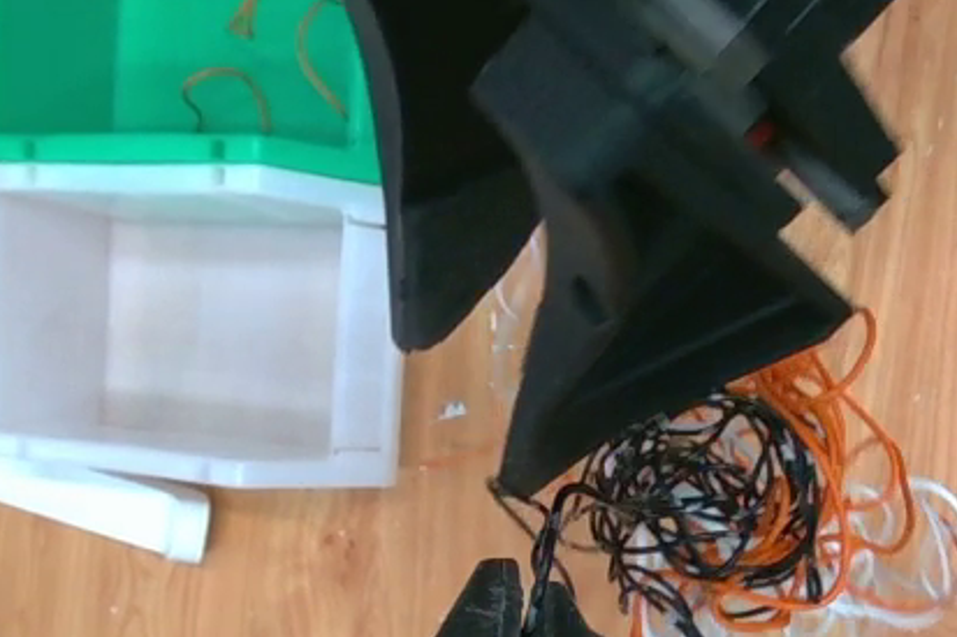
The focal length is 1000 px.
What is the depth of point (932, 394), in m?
0.377
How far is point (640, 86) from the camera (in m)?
0.107
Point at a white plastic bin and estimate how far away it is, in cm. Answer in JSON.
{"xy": [181, 353], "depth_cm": 47.2}
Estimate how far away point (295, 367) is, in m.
0.454
